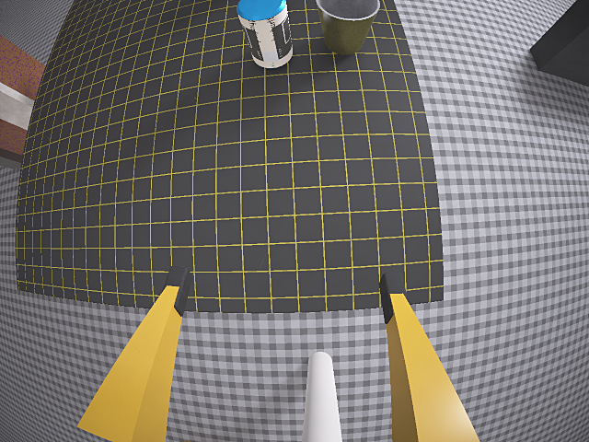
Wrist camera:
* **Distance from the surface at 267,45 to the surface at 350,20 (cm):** 12 cm
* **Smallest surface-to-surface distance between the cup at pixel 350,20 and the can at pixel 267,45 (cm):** 4 cm
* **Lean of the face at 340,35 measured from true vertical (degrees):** 8°
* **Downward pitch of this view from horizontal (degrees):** 83°
